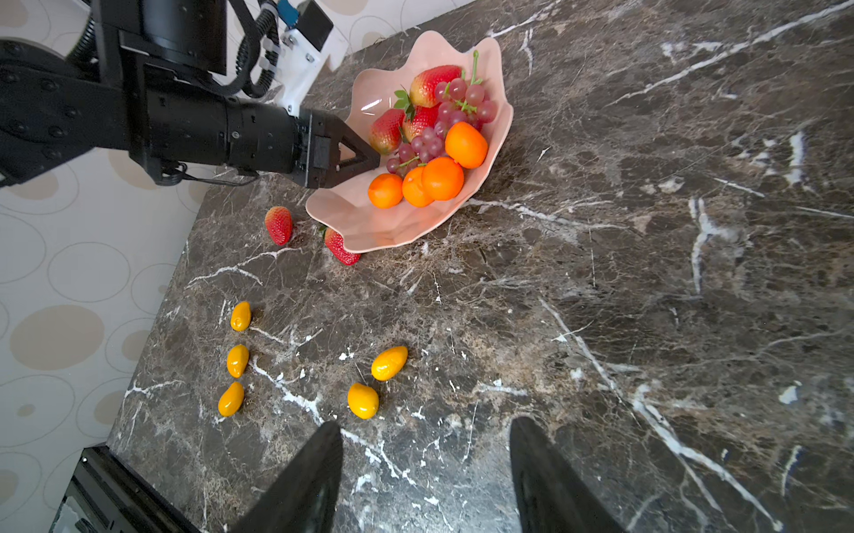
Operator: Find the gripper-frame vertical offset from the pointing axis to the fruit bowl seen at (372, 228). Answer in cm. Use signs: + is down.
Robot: 3.1
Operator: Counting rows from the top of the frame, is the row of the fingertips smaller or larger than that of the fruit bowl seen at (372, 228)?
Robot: Larger.
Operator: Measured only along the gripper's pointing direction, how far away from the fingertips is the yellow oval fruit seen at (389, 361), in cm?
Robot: 15.5
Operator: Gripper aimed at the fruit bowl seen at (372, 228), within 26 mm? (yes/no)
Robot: No.
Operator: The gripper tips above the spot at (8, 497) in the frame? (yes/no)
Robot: Yes.
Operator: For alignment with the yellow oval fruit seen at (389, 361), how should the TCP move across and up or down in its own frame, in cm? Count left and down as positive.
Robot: (3.3, 12.1)
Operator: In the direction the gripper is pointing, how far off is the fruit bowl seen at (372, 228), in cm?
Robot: 25.4
